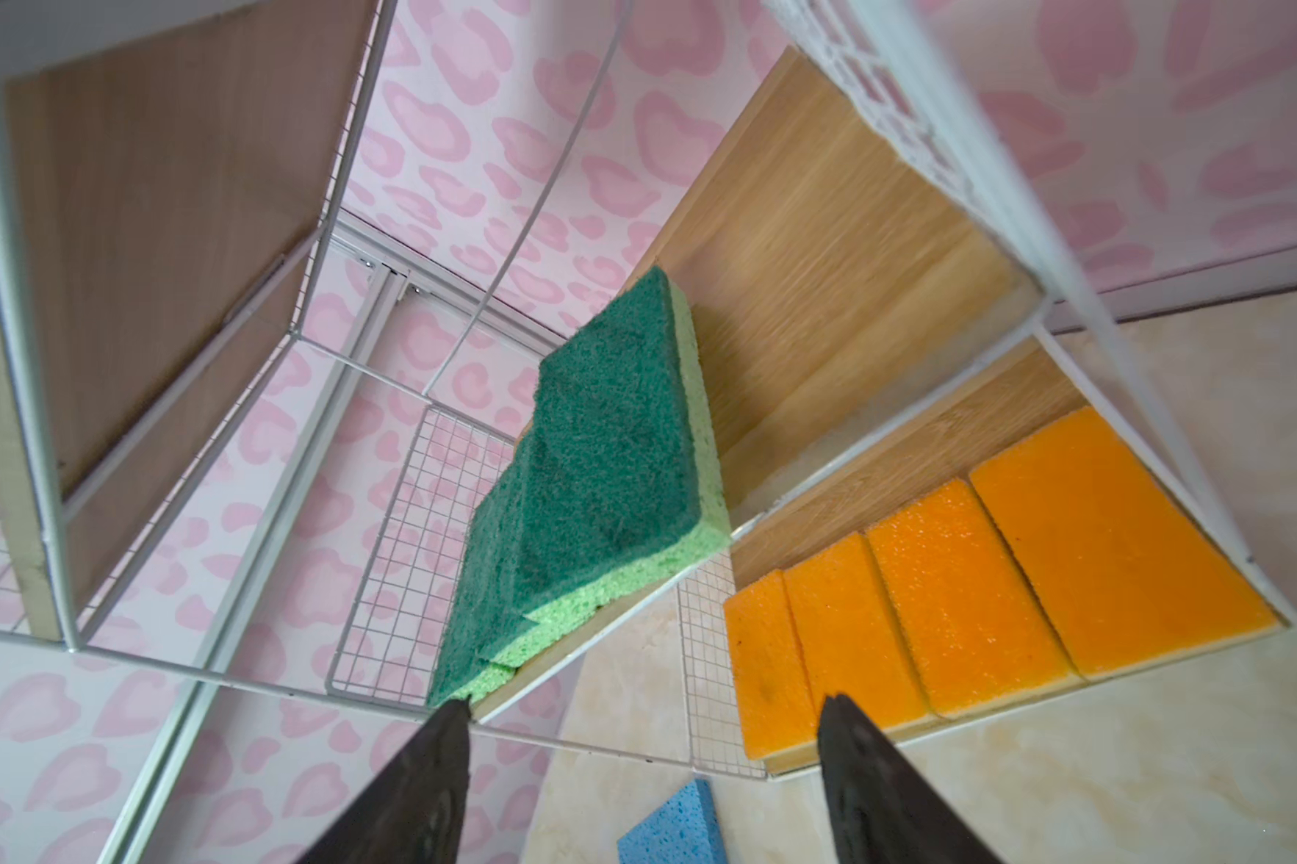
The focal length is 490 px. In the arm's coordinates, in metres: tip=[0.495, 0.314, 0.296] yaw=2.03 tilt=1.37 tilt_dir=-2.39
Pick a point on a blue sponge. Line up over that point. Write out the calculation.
Blue sponge: at (672, 849)
Going straight down, the gripper lands at: (1159, 836)
Offset right in the picture ≈ -0.318 m
Offset up in the picture ≈ 0.021 m, after correcting for the viewing angle (in raw pixels, the point is below the landing spot)
Picture right, in the arm's axes = (cos(yaw), sin(yaw)) = (cos(2.03), sin(2.03)) = (-0.443, 0.896)
Picture up, in the arm's axes = (-sin(yaw), cos(yaw)) = (-0.896, -0.443)
Move = offset right · picture right + offset up · picture up = -0.318 · (-0.443, 0.896) + 0.021 · (-0.896, -0.443) = (0.122, -0.294) m
Target = tip + move = (0.495, 0.314) + (0.122, -0.294) = (0.617, 0.020) m
Distance to move = √(0.122² + (-0.294)²) = 0.318 m
Already lined up (within 0.02 m)? 0.318 ≥ 0.02, so no
